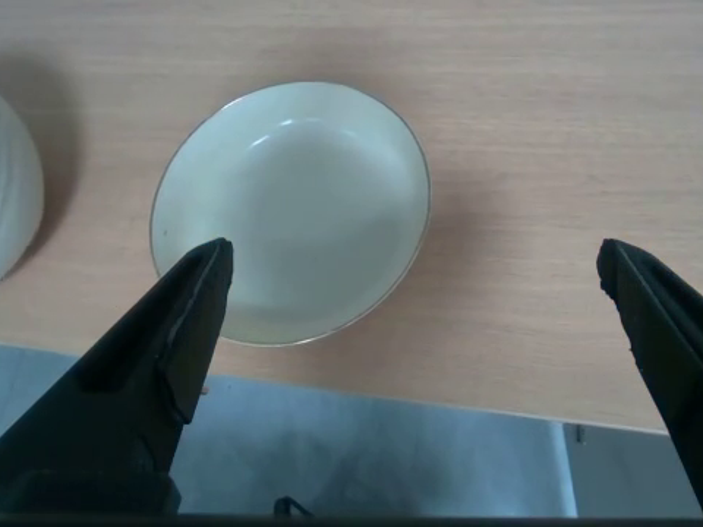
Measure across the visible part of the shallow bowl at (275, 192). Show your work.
Real size ≈ 12.4 cm
Edge pixels: (200, 123), (386, 296)
Apparent size = √((386 - 200)² + (296 - 123)²) = 254 px
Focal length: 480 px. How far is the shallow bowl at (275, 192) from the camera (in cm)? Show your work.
Depth = focal length × real size / apparent size = 480 × 12.4 / 254 = 23.4 cm
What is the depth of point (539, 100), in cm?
24.6
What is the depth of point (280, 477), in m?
0.931
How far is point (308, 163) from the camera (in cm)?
24.6
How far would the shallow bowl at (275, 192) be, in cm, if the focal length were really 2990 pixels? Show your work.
Depth = focal length × real size / apparent size = 2990 × 12.4 / 254 = 146.0 cm
